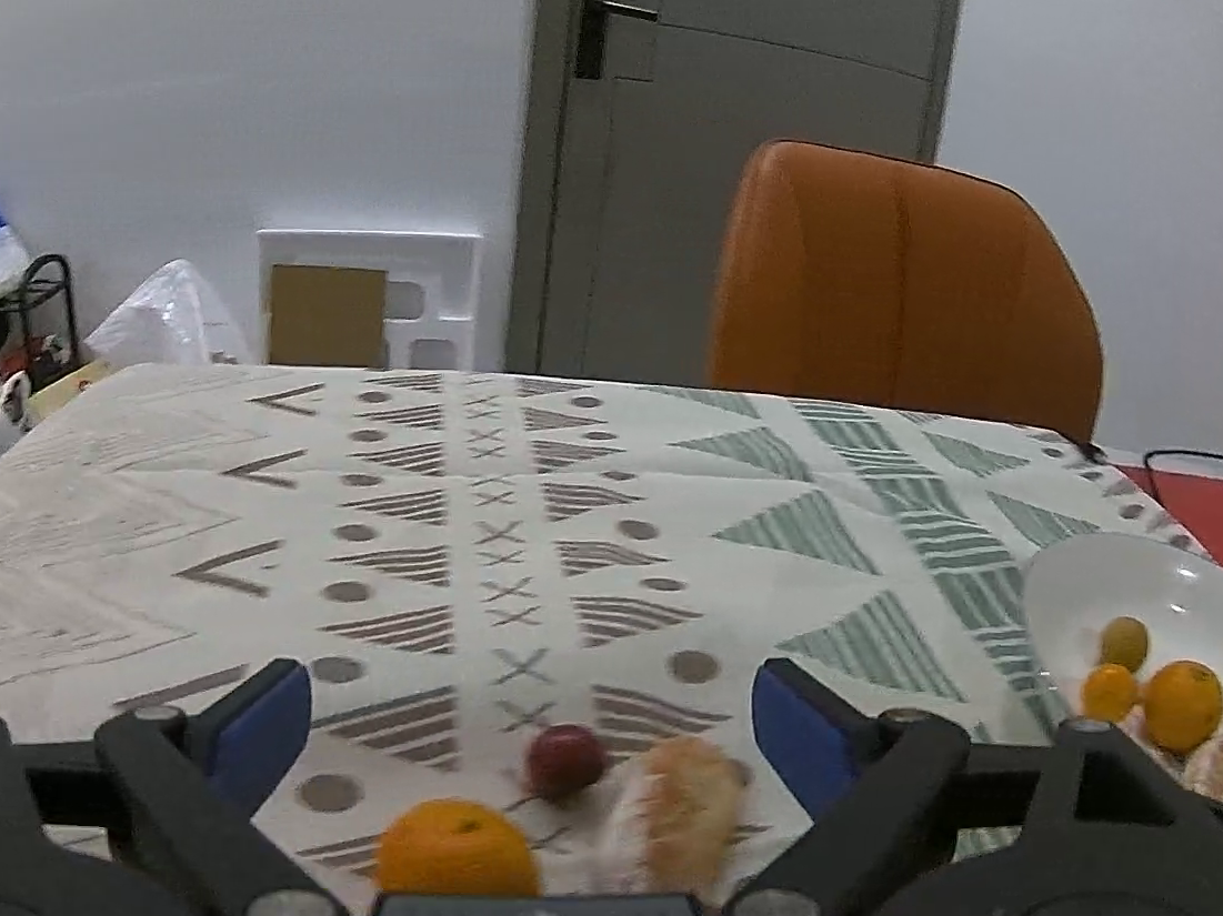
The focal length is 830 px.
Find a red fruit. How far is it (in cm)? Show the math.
Pixel: (564, 758)
Edge pixels: (527, 776), (599, 743)
Size in pixels = sqrt((599 - 527)**2 + (776 - 743)**2) = 79 px
Actual size ~ 2.4 cm
Distance = focal length * actual size / size in pixels = 830 * 2.4 / 79 = 25.2 cm
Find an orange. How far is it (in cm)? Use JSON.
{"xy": [441, 848], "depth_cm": 18.6}
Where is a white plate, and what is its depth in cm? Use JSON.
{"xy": [1200, 613], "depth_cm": 30.9}
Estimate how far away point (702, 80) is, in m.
1.51
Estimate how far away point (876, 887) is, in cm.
6.5
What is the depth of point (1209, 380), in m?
0.85
